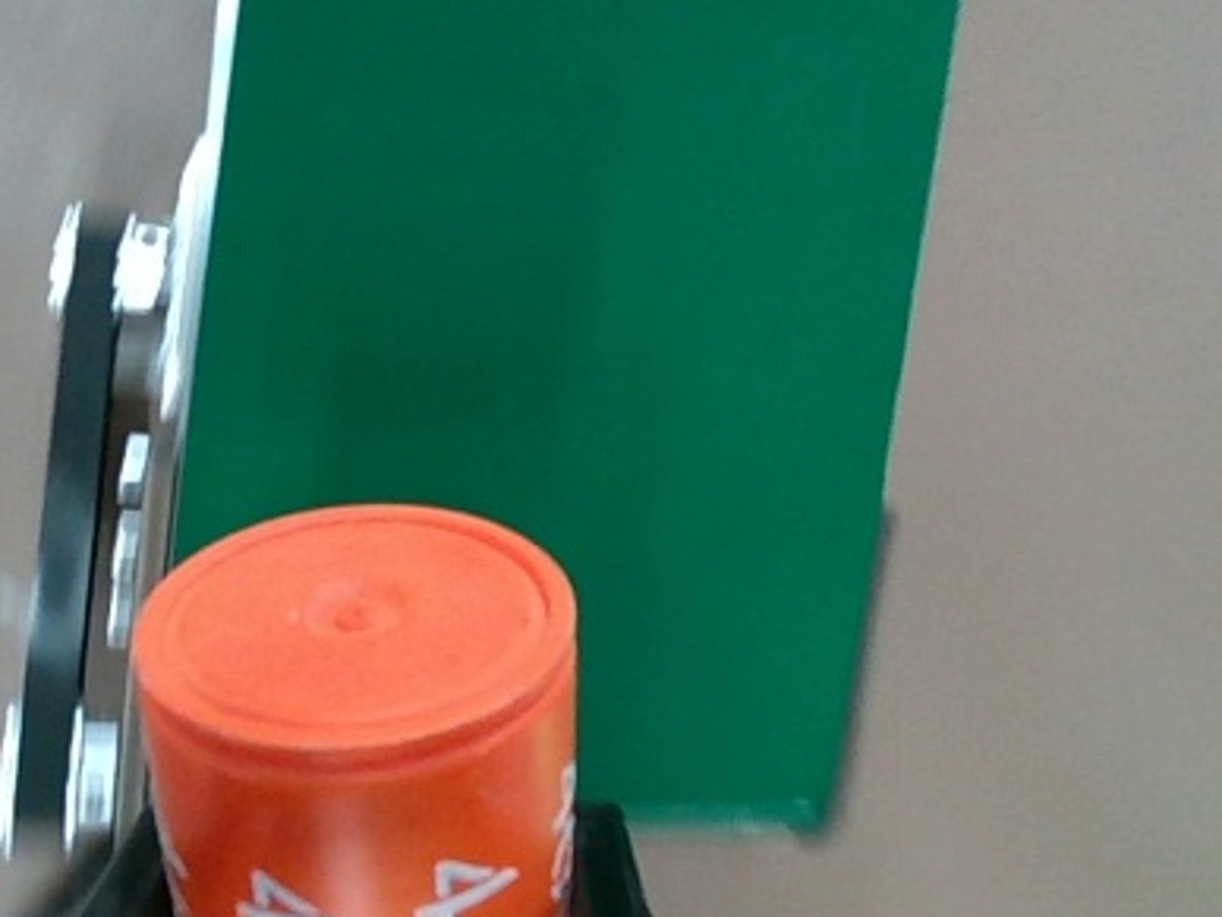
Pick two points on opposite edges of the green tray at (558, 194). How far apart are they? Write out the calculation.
True span ≈ 14.3 cm
Endpoints: (225, 153), (916, 239)
Span in pixels = √((916 − 225)² + (239 − 153)²) = 696 px
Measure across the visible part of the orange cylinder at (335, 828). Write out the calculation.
True span ≈ 4.1 cm
Endpoints: (162, 828), (571, 828)
Span in pixels = 571 − 162 = 409 px
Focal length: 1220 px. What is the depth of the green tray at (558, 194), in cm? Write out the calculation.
Distance = focal length × true span ÷ span in pixels = 1220 × 14.3 ÷ 696 = 25.1 cm
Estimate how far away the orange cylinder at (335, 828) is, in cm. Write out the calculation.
Distance = focal length × true span ÷ span in pixels = 1220 × 4.1 ÷ 409 = 12.2 cm
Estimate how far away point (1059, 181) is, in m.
0.347
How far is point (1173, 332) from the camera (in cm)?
36.3
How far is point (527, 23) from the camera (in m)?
0.234
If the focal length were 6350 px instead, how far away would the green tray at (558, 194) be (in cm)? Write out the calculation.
Distance = focal length × true span ÷ span in pixels = 6350 × 14.3 ÷ 696 = 130.5 cm
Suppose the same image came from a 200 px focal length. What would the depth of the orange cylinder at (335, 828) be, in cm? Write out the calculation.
Distance = focal length × true span ÷ span in pixels = 200 × 4.1 ÷ 409 = 2.0 cm
